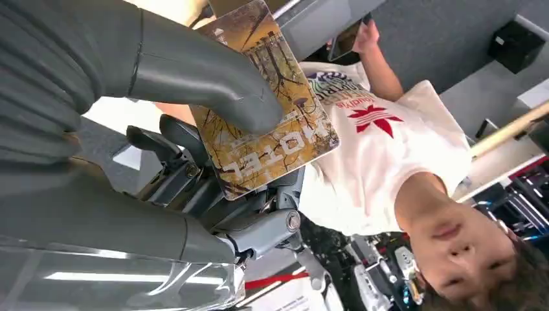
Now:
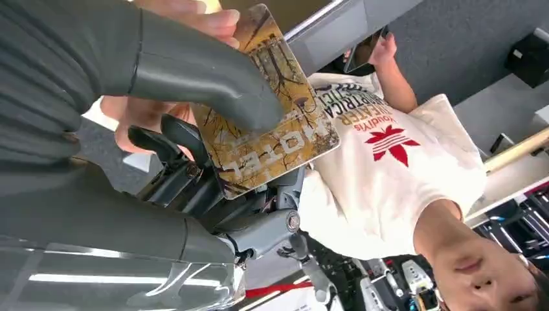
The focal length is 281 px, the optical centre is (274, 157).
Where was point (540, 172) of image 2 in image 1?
[524, 156]
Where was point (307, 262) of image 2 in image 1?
[302, 251]
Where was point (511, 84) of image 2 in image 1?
[494, 71]
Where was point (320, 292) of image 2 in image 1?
[315, 281]
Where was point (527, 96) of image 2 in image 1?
[510, 82]
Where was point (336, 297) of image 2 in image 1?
[332, 285]
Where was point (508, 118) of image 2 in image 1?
[492, 103]
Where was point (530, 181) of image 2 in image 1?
[514, 164]
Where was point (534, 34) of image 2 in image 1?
[515, 21]
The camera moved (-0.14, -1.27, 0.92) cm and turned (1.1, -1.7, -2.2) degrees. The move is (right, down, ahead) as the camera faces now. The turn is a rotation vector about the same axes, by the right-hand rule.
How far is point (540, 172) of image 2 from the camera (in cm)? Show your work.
In image 1: (524, 156)
Lens distortion: small
Corrected for the turn = (524, 156) rotated by (-1.1, 1.7, 2.2) degrees = (539, 171)
Disparity in x = 539 - 540 = -1 px, too small to triangulate
Depth ≈ 222.2 cm
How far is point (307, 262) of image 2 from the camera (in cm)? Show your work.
In image 1: (302, 251)
Lens distortion: small
Corrected for the turn = (302, 251) rotated by (-1.1, 1.7, 2.2) degrees = (307, 259)
Disparity in y = 259 - 262 = -3 px, too small to triangulate
Depth ≈ 175.5 cm
